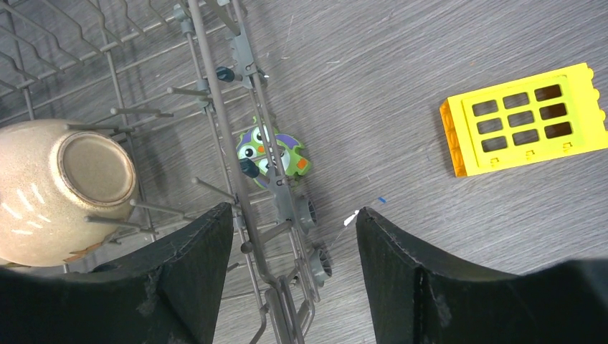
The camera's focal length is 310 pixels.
How far does the camera sit from the yellow block at [522, 118]?
(A) 8.8 cm
(B) 22.9 cm
(C) 14.2 cm
(D) 36.9 cm
(B) 22.9 cm
How far does the camera sit from point [19, 204]?
(A) 11.3 cm
(B) 19.3 cm
(B) 19.3 cm
How far does the camera sit from the green owl-faced toy at [290, 159]?
(A) 13.7 cm
(B) 28.2 cm
(B) 28.2 cm
How far does the camera sit from point [386, 317]?
(A) 10.2 cm
(B) 6.6 cm
(C) 2.8 cm
(D) 4.3 cm
(A) 10.2 cm
How far does the camera sit from point [418, 320]?
(A) 25.9 cm
(B) 13.9 cm
(C) 7.4 cm
(C) 7.4 cm
How far does the camera sit from point [103, 162]?
(A) 23.3 cm
(B) 39.9 cm
(A) 23.3 cm
Is point [28, 69] nearer than 60 cm to the camera or not?
(A) Yes
(B) No
(A) Yes
